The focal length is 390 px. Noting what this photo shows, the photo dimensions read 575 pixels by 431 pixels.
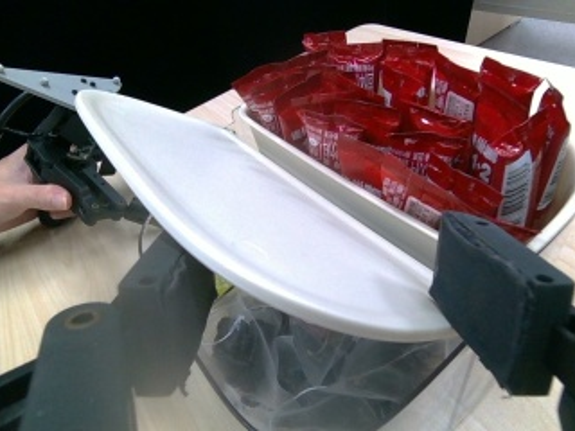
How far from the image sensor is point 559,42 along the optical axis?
1.587 meters

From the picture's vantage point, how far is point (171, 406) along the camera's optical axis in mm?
243

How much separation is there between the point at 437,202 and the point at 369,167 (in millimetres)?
29

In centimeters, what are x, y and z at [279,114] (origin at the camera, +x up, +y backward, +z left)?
(4.8, -18.3, 0.4)

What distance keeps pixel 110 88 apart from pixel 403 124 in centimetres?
27.2

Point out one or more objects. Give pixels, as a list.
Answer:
- white lid [270, 236]

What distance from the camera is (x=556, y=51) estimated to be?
1.550m

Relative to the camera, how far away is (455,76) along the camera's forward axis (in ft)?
0.515

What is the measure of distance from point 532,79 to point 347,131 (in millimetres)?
66

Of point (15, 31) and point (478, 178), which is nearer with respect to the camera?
point (478, 178)

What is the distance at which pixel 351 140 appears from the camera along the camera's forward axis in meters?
0.146

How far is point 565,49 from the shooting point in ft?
5.057

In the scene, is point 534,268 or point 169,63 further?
point 169,63

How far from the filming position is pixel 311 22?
1003 mm

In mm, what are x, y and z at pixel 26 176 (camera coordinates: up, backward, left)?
(34, -340, 228)

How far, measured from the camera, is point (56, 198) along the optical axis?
317 millimetres

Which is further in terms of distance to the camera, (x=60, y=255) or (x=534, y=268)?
(x=60, y=255)

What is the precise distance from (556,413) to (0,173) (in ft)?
1.438
